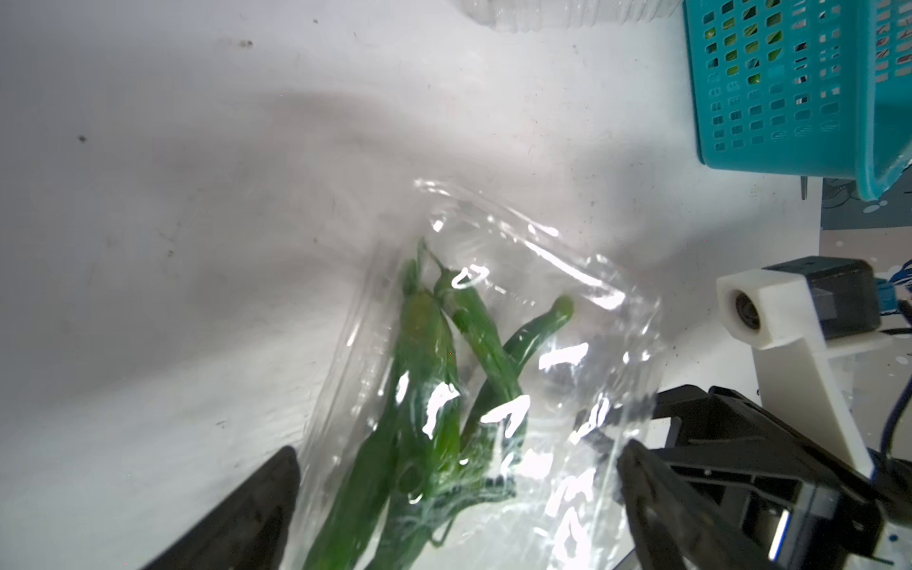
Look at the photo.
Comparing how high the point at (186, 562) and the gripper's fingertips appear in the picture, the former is lower.
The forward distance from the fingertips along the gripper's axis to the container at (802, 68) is 19 cm.
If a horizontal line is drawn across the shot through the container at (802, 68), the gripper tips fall below it.
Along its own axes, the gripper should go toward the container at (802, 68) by 23 cm right and 11 cm up.
